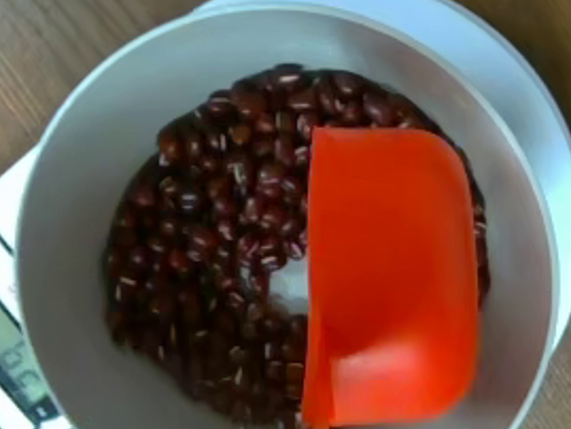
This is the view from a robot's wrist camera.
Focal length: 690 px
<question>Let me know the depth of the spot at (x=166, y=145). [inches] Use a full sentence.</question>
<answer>The distance between the lens and the spot at (x=166, y=145) is 7.3 in.</answer>
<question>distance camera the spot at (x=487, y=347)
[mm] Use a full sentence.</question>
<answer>Relative to the camera, the spot at (x=487, y=347) sits at a depth of 166 mm.</answer>
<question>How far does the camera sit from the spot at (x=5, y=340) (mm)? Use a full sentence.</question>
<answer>The distance from the camera to the spot at (x=5, y=340) is 242 mm.</answer>
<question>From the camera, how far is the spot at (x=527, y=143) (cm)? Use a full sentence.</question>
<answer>From the lens, the spot at (x=527, y=143) is about 17.8 cm away.</answer>
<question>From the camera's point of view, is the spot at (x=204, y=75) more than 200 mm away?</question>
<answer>nope</answer>
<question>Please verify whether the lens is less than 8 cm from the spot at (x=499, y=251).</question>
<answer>nope</answer>
